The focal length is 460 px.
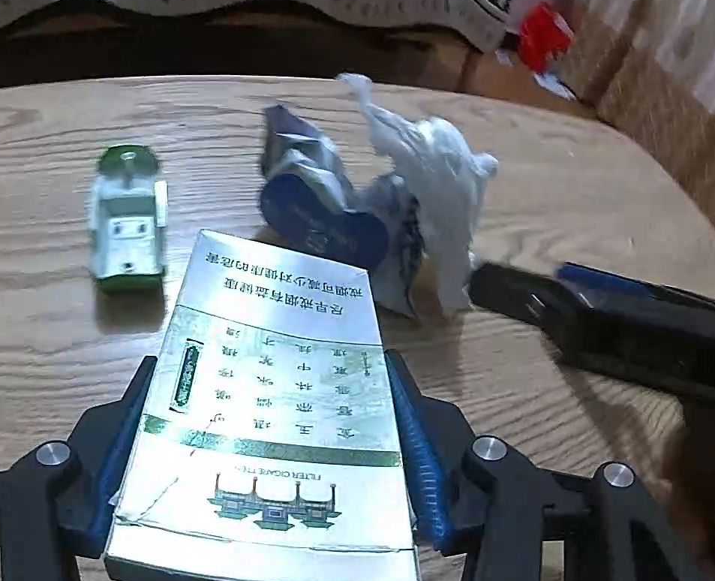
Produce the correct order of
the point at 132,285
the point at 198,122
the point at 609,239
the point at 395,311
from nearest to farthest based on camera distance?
the point at 132,285
the point at 395,311
the point at 198,122
the point at 609,239

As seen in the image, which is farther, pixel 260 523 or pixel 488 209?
pixel 488 209

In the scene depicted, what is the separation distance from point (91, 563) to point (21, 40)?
869 mm

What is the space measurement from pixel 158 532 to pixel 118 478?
0.014 m

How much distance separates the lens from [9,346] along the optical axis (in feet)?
0.502

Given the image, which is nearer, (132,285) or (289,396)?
(289,396)

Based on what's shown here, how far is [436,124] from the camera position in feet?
0.616

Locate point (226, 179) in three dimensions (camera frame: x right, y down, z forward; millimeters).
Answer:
(-74, -64, 253)

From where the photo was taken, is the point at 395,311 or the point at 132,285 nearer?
the point at 132,285

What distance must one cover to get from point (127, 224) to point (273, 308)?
11.3 cm

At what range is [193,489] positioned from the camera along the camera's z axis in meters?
0.075

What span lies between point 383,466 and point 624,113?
2.258m

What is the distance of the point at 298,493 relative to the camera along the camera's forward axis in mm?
81

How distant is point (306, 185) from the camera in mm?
201

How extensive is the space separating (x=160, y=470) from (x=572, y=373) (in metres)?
0.237

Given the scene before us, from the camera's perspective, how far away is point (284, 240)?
238 mm

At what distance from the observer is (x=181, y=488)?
0.242 ft

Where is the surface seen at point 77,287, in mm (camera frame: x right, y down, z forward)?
(-125, 1, 182)

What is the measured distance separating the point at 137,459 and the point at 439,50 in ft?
6.417

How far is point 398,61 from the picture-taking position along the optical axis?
1.469 m

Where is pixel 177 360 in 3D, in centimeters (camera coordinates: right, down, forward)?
(-3.9, 1.6, 9.5)

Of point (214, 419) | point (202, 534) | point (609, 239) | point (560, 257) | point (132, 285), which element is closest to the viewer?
point (202, 534)

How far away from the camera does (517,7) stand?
1889 mm
